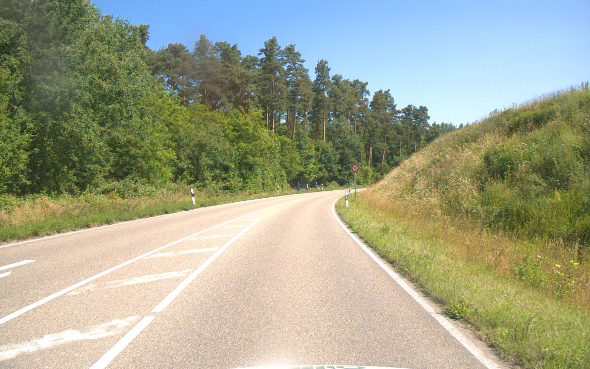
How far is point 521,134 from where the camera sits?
79.9 feet

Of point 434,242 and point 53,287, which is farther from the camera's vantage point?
point 434,242

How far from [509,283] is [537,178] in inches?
480

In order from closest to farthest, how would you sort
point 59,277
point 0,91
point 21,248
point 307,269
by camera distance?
point 59,277 < point 307,269 < point 21,248 < point 0,91

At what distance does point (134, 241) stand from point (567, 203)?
13193 millimetres

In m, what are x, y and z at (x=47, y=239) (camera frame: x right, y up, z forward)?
(-6.51, -1.42, 12.79)

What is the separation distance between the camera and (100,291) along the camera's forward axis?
6.90 metres

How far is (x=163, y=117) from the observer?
154ft

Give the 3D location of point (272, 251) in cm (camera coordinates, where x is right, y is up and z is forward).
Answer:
(-61, -148, 1096)

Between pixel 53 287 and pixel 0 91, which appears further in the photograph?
pixel 0 91

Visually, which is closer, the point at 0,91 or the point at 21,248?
the point at 21,248

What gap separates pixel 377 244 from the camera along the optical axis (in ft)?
39.2

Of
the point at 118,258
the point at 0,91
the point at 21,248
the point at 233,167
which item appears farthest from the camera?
the point at 233,167

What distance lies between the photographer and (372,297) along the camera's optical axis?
6812 millimetres

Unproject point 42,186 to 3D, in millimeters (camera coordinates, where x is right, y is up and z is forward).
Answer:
(-12777, -240, 24623)

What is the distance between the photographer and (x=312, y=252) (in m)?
10.9

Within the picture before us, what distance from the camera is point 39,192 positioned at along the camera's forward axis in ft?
82.5

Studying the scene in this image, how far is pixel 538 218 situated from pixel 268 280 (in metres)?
11.9

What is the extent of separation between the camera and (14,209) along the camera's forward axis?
756 inches

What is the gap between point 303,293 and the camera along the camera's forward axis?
272 inches

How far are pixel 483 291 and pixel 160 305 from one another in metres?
4.15

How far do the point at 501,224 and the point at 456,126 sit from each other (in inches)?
954

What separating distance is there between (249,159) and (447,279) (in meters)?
47.7
